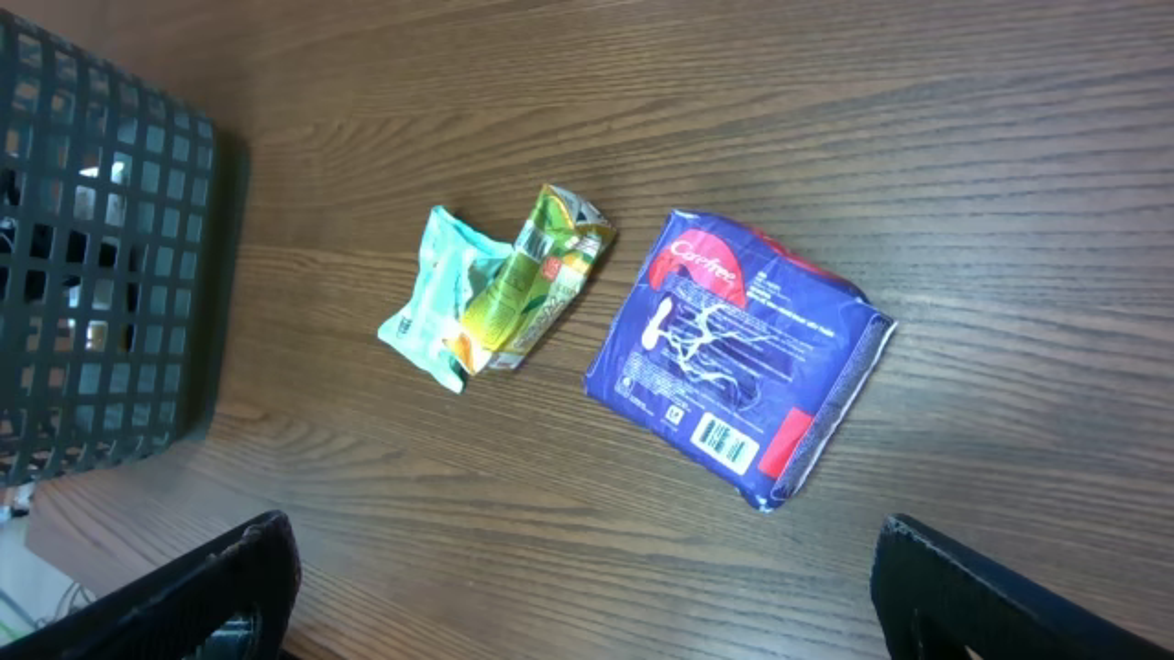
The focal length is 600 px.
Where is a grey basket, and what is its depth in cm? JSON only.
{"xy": [123, 167], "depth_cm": 50.8}
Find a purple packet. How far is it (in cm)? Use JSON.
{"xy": [747, 336], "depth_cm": 31.0}
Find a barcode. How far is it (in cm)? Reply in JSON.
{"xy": [719, 439], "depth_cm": 31.2}
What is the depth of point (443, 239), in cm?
44.7
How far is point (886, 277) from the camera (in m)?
0.33
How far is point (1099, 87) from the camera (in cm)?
29.5
